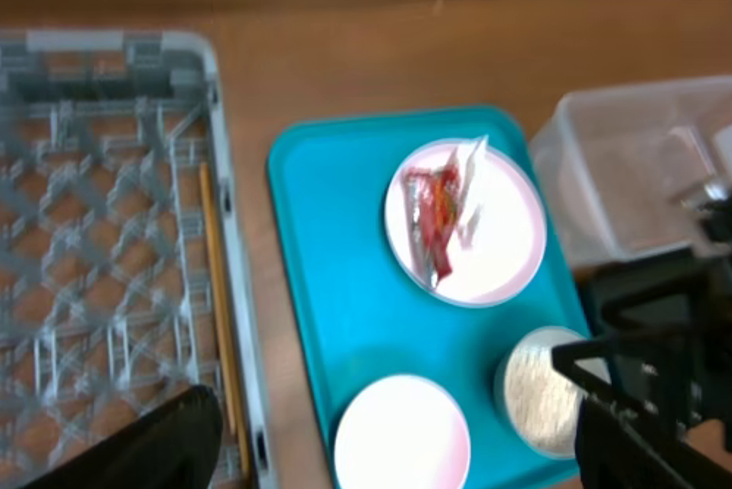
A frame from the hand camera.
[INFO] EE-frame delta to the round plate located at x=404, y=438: 3 mm right, 276 mm down, 237 mm forward
